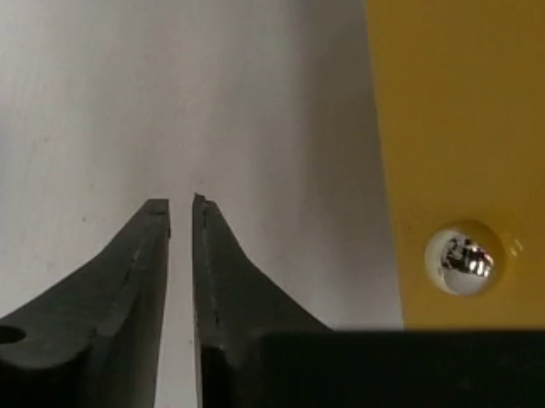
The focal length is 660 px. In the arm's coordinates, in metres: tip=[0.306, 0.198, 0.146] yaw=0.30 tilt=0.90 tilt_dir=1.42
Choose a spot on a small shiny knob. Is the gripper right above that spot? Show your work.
Small shiny knob: pixel (459, 262)
Spot straight below the gripper: (32, 151)
Gap right in the picture: about 0.086 m
Gap up in the picture: about -0.021 m
Picture right, in the arm's axes = (cos(yaw), sin(yaw)) = (cos(0.30), sin(0.30)) = (0.955, 0.296)
Picture up, in the arm's axes = (-sin(yaw), cos(yaw)) = (-0.296, 0.955)
Move = gap right * picture right + gap up * picture up = 0.086 * (0.955, 0.296) + (-0.021) * (-0.296, 0.955) = (0.088, 0.005) m
Goal = tip + move = (0.306, 0.198) + (0.088, 0.005) = (0.394, 0.203) m
Length of the move = sqrt(0.088^2 + 0.005^2) = 0.088 m
Lined up (within 0.02 m)? 0.088 >= 0.02, so no
